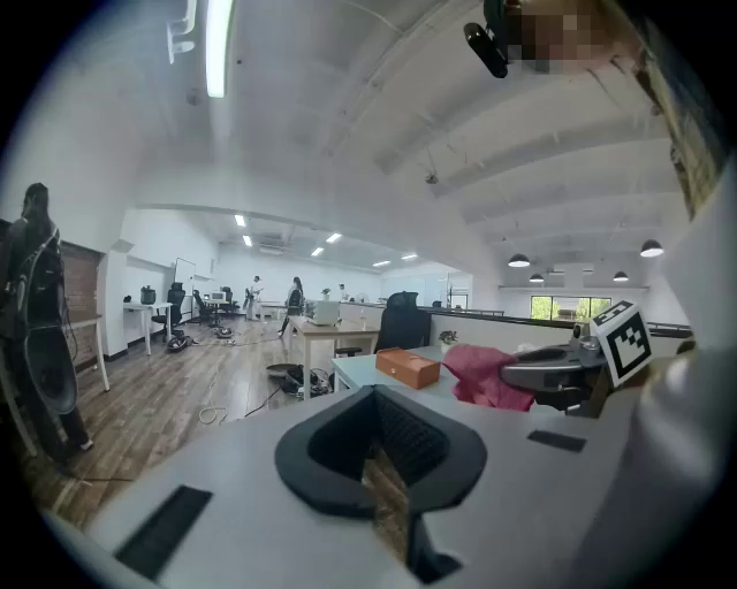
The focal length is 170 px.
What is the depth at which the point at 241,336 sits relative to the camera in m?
3.321

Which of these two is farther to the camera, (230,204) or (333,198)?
(333,198)

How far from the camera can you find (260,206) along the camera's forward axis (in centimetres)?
201.8

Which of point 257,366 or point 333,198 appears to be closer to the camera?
point 257,366

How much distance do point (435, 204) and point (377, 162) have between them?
1812 mm

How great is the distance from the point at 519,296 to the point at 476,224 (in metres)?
2.992

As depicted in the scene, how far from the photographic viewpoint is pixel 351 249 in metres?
5.643

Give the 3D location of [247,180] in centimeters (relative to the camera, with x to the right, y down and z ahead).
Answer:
(-173.0, -163.9, 185.1)

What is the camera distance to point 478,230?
172.06 inches

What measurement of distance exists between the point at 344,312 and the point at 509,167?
3796mm

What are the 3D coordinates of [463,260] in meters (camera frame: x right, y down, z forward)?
(2.624, -1.027, 4.520)

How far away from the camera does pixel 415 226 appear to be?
3570mm

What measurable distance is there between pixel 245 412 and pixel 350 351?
1.115 meters

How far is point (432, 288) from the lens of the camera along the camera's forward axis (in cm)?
581.6

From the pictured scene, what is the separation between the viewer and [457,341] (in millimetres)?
1083

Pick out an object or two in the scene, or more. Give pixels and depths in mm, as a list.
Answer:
- red cloth (492, 373): 194 mm
- orange box (407, 366): 617 mm

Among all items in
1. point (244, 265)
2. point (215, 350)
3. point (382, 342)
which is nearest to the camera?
point (382, 342)

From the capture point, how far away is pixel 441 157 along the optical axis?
2380 mm
